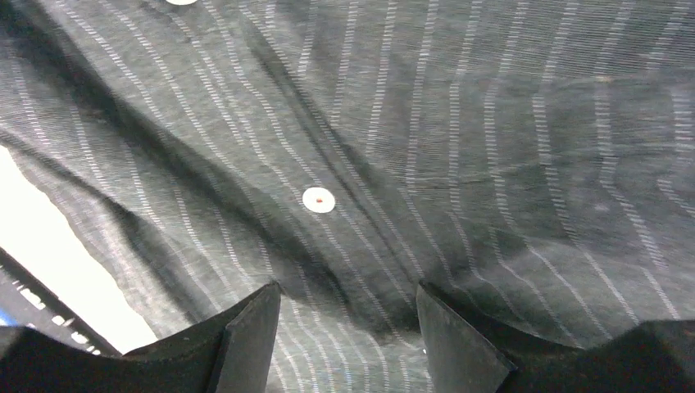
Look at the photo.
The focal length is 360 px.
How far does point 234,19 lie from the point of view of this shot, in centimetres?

11.6

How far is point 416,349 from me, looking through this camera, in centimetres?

16.6

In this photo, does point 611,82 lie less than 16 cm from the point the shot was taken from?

yes

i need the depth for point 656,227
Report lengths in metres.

0.107

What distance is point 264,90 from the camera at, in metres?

0.126

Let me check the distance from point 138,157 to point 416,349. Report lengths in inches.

6.0

